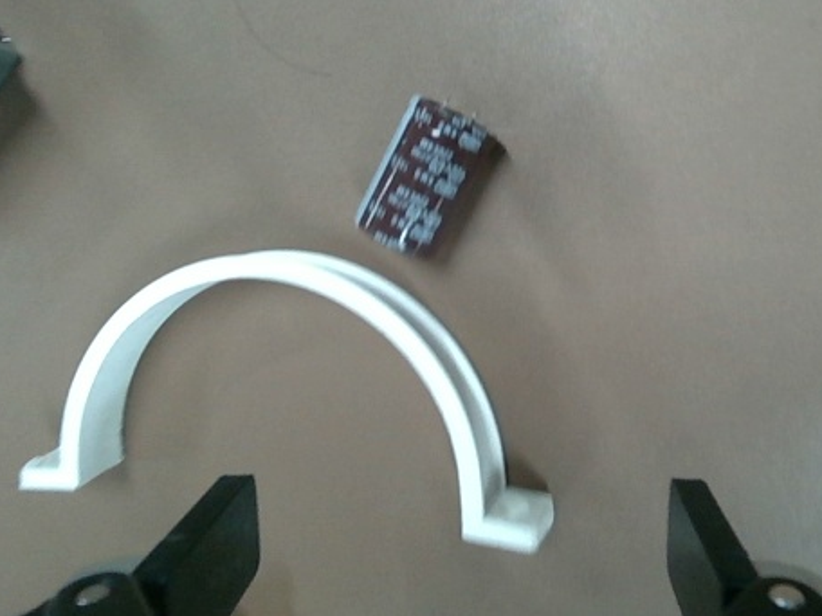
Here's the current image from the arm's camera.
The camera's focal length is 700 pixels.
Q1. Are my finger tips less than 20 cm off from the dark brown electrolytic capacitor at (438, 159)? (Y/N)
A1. Y

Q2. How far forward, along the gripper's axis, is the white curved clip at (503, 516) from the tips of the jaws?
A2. Something like 6.3 cm.

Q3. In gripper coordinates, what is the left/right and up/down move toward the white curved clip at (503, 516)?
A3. It's 0.9 cm right and 3.0 cm down in the gripper's frame.

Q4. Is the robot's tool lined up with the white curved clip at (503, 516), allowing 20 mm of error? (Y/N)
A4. N

